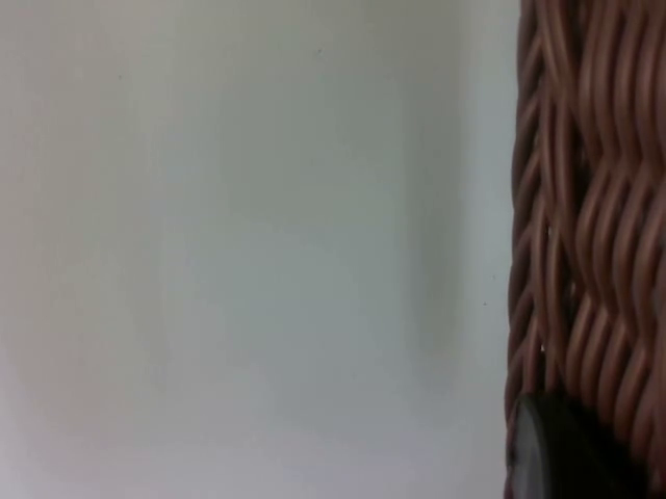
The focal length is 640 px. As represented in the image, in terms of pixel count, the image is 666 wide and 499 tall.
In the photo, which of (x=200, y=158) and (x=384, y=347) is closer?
(x=200, y=158)

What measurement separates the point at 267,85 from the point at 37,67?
0.085m

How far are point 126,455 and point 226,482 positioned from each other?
48 mm

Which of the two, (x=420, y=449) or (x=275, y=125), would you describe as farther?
(x=420, y=449)

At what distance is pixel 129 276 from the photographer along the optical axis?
249 mm

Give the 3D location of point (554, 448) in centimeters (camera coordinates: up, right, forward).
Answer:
(-3.5, 4.0, 11.9)

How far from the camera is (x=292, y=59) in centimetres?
26.4

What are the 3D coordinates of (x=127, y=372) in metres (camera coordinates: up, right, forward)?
(-0.045, -0.084, 0.256)

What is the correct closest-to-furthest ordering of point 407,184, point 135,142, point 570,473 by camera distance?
point 570,473, point 135,142, point 407,184

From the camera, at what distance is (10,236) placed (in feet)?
0.746

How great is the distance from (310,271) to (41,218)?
111 mm

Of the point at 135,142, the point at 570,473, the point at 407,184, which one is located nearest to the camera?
the point at 570,473

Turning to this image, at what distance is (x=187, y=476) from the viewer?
27.8 centimetres

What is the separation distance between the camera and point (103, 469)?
0.260 meters

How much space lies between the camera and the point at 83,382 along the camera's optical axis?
249 millimetres

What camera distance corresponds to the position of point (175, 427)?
0.271 m

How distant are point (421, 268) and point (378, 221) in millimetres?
36

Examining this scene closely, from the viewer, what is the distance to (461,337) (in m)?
0.337

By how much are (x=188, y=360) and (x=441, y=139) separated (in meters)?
0.155

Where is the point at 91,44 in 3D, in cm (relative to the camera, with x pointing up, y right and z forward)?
(7.7, -8.7, 22.8)

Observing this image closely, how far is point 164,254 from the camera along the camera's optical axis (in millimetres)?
254

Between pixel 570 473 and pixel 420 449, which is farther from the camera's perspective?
pixel 420 449

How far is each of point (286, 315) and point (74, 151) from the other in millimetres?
110
